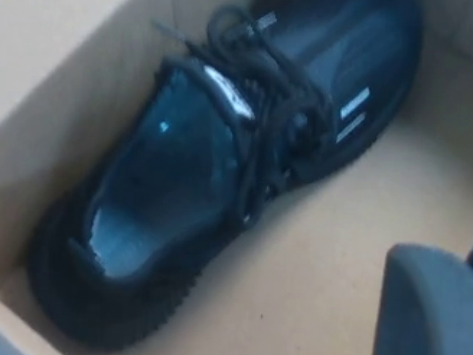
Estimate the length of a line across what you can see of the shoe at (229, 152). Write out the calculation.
Real span ≈ 9.1 cm
Edge pixels: (160, 70), (271, 201)
Span in pixels = sqrt((271 - 160)^2 + (201 - 70)^2) = 172 px
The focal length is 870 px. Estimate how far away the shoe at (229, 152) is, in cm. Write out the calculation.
Distance = focal length * real span / span in pixels = 870 * 9.1 / 172 = 46.0 cm
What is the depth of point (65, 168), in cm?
45.4
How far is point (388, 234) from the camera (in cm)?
47.6
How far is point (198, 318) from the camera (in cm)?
46.0
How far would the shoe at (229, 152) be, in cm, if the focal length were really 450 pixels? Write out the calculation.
Distance = focal length * real span / span in pixels = 450 * 9.1 / 172 = 23.8 cm
